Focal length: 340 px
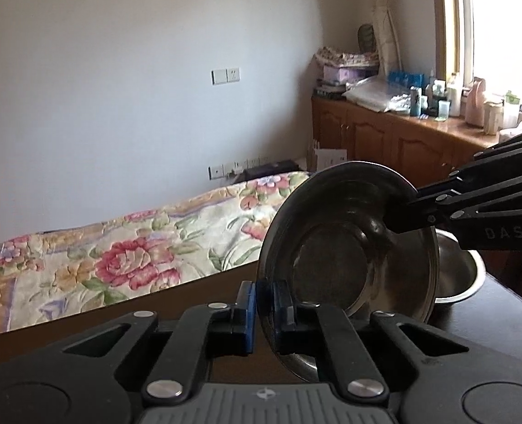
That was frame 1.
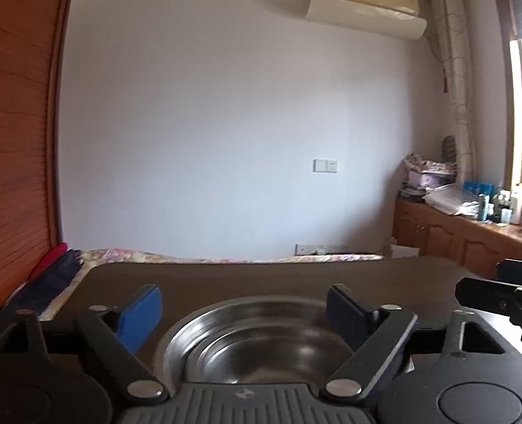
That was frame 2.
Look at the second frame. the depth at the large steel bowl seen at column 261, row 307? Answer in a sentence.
The distance between the camera and the large steel bowl seen at column 261, row 307 comes out to 0.25 m.
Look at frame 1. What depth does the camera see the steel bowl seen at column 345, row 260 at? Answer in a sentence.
The steel bowl seen at column 345, row 260 sits 0.21 m from the camera.
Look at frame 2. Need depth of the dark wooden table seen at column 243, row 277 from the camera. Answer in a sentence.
Relative to the camera, the dark wooden table seen at column 243, row 277 sits at a depth of 0.51 m.
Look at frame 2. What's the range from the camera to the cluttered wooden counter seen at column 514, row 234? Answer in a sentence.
The camera sees the cluttered wooden counter seen at column 514, row 234 at a depth of 1.26 m.
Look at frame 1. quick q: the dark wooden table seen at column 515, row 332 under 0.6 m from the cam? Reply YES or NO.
YES.
